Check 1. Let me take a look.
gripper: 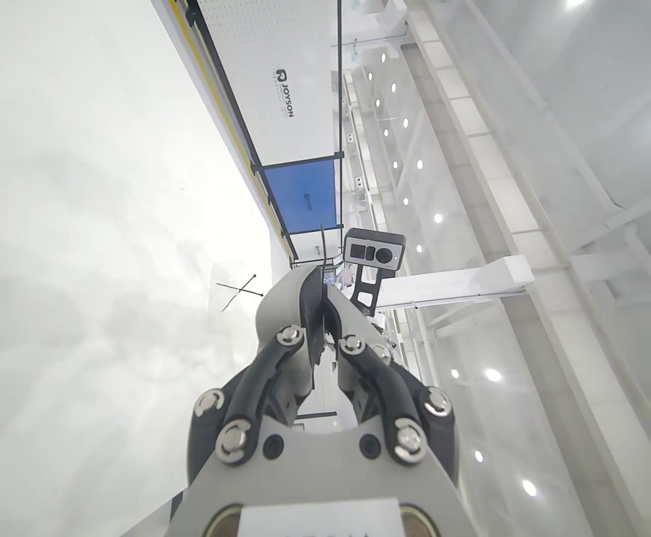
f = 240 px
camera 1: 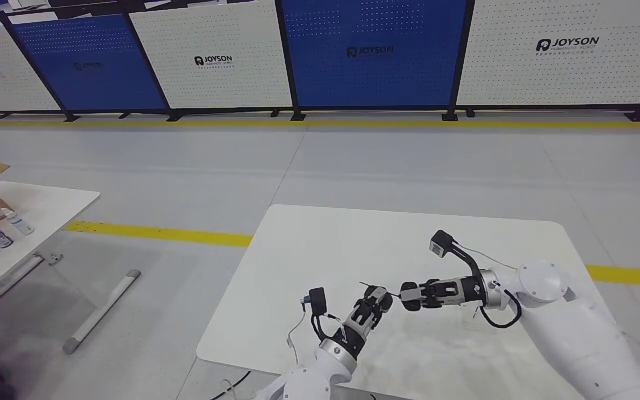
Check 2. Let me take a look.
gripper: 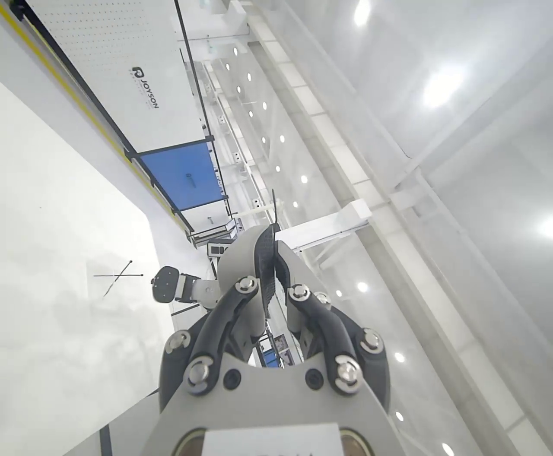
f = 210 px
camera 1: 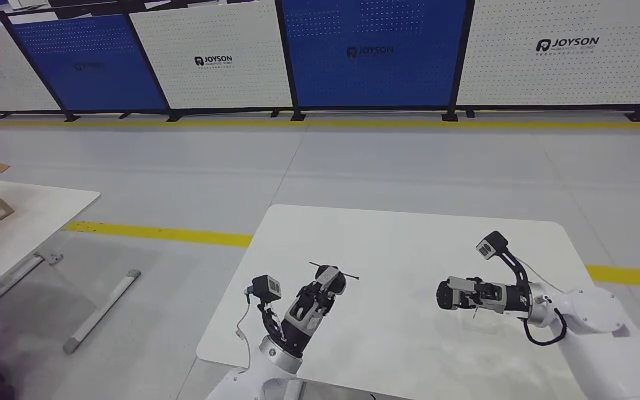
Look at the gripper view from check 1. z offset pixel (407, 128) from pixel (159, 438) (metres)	4.57
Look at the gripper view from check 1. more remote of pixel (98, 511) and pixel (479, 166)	pixel (479, 166)
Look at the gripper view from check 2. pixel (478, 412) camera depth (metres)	2.45
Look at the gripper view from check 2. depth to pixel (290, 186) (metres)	5.11
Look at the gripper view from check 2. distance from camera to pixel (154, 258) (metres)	0.69
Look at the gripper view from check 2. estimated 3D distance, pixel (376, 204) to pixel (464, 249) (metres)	1.31
